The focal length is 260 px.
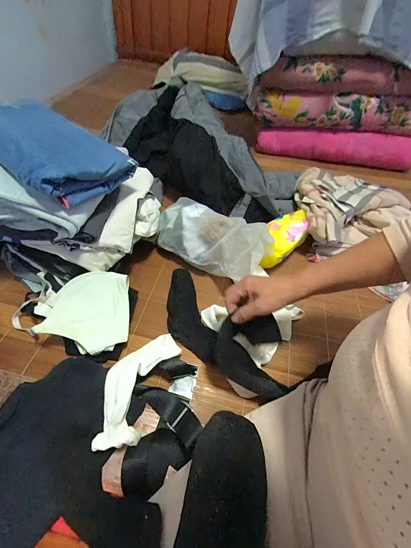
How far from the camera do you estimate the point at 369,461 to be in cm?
19.6

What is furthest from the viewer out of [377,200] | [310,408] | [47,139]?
[377,200]

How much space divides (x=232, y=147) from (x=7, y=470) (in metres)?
0.823

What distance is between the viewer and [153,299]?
1.958 ft

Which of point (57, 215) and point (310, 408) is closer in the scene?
point (310, 408)

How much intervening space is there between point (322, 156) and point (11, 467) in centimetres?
129.4

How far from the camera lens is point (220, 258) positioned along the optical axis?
1.927 feet

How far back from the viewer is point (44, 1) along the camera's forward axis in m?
1.280

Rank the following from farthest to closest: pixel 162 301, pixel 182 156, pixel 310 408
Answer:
pixel 182 156
pixel 162 301
pixel 310 408

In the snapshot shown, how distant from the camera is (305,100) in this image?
0.971 metres

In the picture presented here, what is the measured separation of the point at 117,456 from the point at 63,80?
6.344ft

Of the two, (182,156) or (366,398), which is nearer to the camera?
(366,398)

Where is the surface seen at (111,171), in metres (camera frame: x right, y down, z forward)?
(-0.172, -0.188, 0.484)

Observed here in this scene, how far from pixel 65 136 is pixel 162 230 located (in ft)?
0.880

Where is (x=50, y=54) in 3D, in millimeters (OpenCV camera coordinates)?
(-821, -1161, 1397)

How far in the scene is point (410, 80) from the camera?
84.9cm

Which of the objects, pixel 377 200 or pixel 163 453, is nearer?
pixel 163 453

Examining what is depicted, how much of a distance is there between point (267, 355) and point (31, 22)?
1812 millimetres

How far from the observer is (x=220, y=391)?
48.8 centimetres

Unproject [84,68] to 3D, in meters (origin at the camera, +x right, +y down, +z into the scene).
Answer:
(-0.710, -1.204, 1.553)

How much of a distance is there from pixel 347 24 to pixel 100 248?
0.976m

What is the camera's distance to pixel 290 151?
1089mm

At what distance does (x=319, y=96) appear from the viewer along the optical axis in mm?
951
